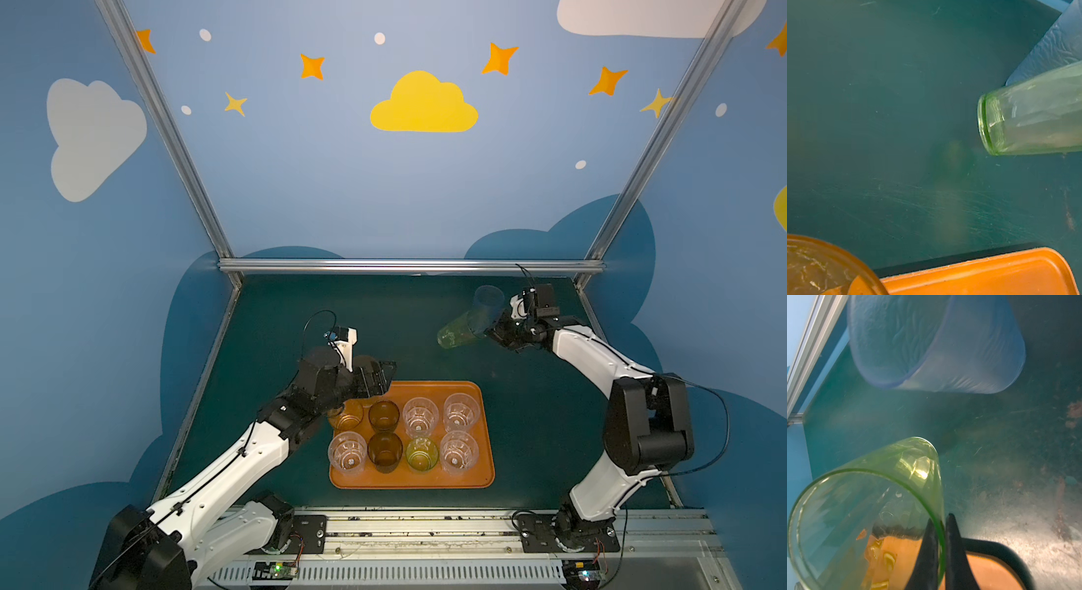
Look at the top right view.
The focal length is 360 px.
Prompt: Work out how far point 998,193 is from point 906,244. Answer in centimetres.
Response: 12.5 cm.

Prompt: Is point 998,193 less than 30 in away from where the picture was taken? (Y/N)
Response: Y.

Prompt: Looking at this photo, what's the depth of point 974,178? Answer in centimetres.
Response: 37.5 cm.

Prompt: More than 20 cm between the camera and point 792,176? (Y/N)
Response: Y.

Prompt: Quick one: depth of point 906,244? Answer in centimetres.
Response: 30.4 cm.

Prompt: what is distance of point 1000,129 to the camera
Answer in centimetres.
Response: 34.2 cm.

